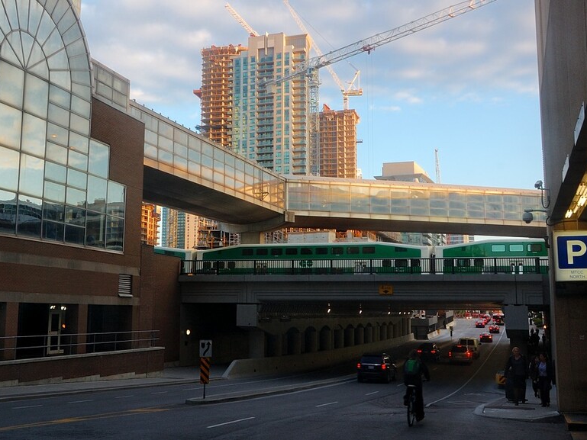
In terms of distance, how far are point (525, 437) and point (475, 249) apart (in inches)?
1264

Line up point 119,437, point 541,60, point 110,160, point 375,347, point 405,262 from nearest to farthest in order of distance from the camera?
point 119,437 < point 541,60 < point 110,160 < point 405,262 < point 375,347

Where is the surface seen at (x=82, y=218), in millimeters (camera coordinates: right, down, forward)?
(-11036, -80, 32993)

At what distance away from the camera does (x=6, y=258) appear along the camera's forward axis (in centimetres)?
2794

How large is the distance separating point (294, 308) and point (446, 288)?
12.4 meters

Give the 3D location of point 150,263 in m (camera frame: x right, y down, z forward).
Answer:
(-8.74, 2.66, 38.67)

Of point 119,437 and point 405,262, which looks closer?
point 119,437

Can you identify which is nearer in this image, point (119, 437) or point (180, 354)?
point (119, 437)

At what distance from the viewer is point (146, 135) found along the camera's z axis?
145 feet

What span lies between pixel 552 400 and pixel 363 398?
24.7 feet

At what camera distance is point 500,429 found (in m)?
15.5

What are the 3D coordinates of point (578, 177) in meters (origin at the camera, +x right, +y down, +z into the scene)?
(5.18, -0.78, 11.62)

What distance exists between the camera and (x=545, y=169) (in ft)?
64.1

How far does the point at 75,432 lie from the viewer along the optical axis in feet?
45.4

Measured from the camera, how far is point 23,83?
2954 centimetres

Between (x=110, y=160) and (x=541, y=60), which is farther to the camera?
(x=110, y=160)

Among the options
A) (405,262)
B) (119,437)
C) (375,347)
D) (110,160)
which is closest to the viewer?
(119,437)

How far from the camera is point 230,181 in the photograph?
53.9m

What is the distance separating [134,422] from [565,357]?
11.9 m

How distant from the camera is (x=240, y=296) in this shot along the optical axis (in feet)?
141

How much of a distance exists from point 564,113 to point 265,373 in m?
34.9

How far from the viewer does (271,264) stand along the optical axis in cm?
4832

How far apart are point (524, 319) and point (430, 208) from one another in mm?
32967
